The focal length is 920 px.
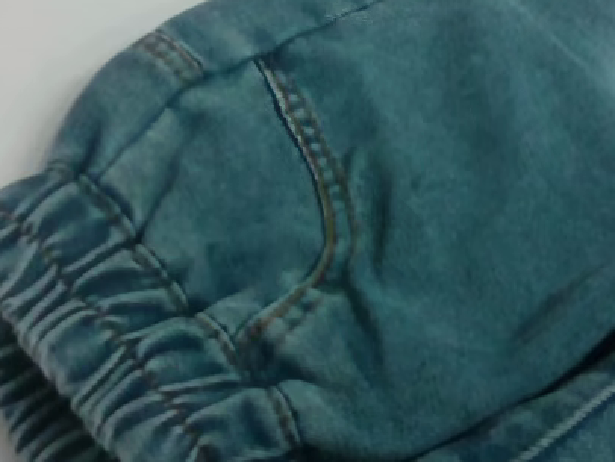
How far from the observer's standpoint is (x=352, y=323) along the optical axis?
250mm

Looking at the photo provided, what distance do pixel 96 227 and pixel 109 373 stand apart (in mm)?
43

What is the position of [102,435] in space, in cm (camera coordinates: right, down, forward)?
(-4.6, 4.6, 21.0)

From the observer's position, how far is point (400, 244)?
281 mm

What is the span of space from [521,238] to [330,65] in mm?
85

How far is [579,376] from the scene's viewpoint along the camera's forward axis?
0.829 ft

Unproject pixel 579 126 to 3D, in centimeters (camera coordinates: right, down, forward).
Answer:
(9.9, -3.8, 33.7)

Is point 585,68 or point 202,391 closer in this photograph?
point 202,391

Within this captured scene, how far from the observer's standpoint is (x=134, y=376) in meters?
0.22

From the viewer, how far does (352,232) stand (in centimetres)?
27.8

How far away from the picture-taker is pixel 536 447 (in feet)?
0.75

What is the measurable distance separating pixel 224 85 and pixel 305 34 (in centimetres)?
4.1

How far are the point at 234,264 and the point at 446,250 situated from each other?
7.0 cm

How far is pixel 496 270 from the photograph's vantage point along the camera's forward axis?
28.8 centimetres

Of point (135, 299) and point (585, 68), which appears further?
point (585, 68)

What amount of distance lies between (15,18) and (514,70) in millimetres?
173

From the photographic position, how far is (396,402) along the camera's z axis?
0.24m

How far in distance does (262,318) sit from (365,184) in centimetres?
6.9

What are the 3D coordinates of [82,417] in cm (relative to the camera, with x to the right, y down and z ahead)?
(-5.2, 4.3, 21.3)

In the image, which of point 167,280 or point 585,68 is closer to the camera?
point 167,280

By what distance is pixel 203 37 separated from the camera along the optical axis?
0.29m
